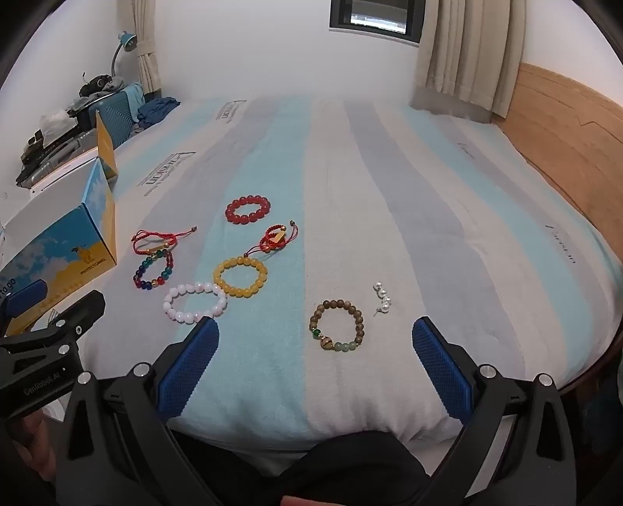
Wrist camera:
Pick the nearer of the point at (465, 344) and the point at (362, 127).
The point at (465, 344) is the nearer one.

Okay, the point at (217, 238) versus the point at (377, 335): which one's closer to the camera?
The point at (377, 335) is the nearer one.

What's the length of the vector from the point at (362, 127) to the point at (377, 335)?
Around 31.3 in, point to point.

